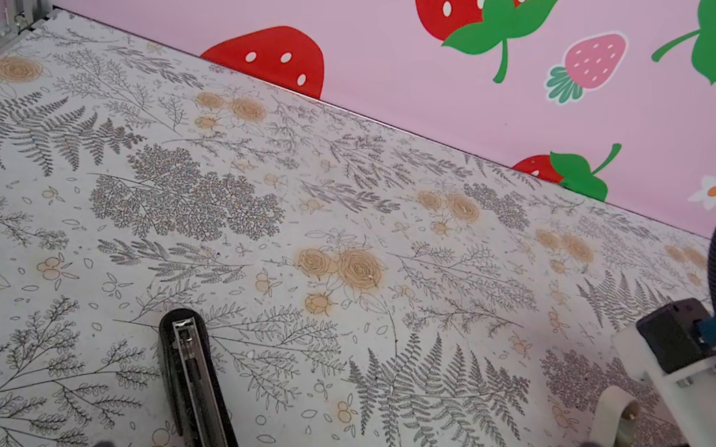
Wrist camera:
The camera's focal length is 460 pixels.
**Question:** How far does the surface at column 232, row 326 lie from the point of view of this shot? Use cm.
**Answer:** 32.9 cm

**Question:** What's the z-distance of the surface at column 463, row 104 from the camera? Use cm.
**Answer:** 60.0 cm

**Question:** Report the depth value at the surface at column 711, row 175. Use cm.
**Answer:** 65.3 cm

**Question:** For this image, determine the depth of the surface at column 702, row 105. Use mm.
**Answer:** 588 mm

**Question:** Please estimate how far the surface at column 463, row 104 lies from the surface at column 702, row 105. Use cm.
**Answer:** 30.2 cm

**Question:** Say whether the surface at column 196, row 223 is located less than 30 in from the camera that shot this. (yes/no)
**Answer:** yes

